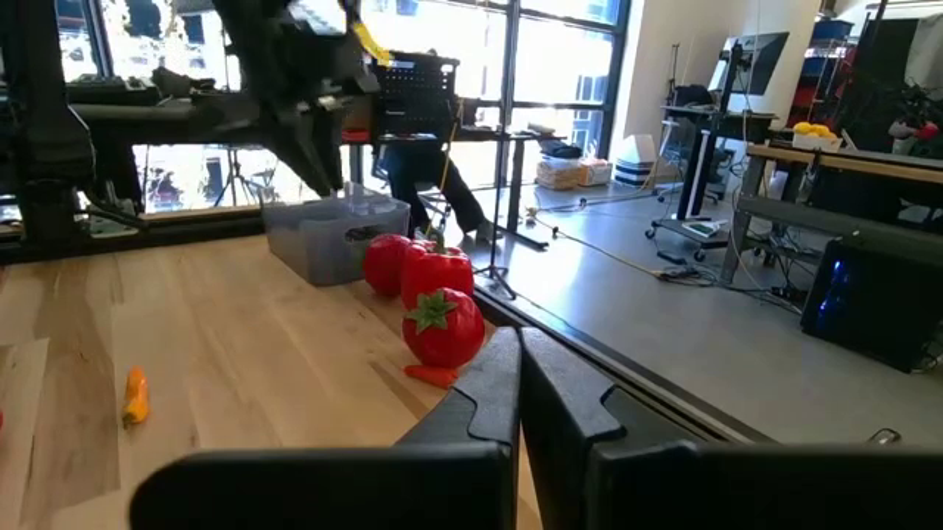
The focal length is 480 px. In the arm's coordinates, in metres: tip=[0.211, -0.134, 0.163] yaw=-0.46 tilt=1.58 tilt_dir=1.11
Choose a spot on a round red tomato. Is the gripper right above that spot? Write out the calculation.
Round red tomato: pixel (444, 326)
Where the gripper would land: below the image
Gap right in the image ≈ -0.031 m
Gap up in the image ≈ 0.250 m
Image right, in the arm's axes = (cos(yaw), sin(yaw)) = (cos(-0.46), sin(-0.46)) = (0.896, -0.444)
Image up, in the arm's axes = (-sin(yaw), cos(yaw)) = (0.444, 0.896)
Move = gap right · image right + gap up · image up = -0.031 · (0.896, -0.444) + 0.250 · (0.444, 0.896) = (0.083, 0.238) m
Goal = tip + move = (0.211, -0.134) + (0.083, 0.238) = (0.294, 0.104) m
Distance to move = √(0.083² + 0.238²) = 0.252 m
Lined up (within 0.02 m)? 0.252 ≥ 0.02, so no
